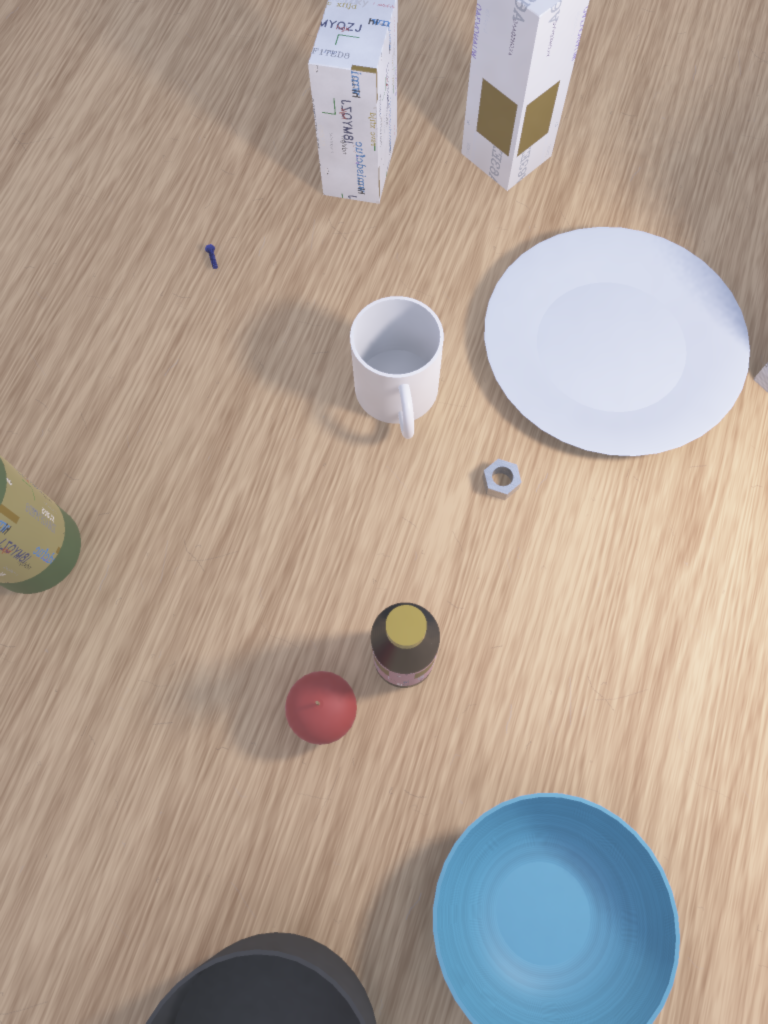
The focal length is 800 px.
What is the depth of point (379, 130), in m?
0.802
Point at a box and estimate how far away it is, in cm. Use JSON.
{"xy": [355, 96], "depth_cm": 75.7}
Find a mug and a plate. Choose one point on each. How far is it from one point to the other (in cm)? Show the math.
Mug: at (396, 350), depth ≈ 82.2 cm
Plate: at (617, 341), depth ≈ 82.2 cm
Gap across the image ≈ 22.6 cm
Depth gap = 82.2 - 82.2 = 0.0 cm
Straight-line distance = sqrt(gap across the image^2 + depth gap^2) = sqrt(22.6^2 + 0.0^2) = 22.6 cm
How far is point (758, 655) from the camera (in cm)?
71.8
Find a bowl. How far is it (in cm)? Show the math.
Location: (555, 917)
Edges: (433, 908), (676, 908)
Span in pixels = 676 - 433 = 243 px
True span ≈ 18.1 cm
Distance from the camera = focal length * true span / span in pixels = 800 * 18.1 / 243 = 59.6 cm
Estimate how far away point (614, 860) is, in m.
0.642
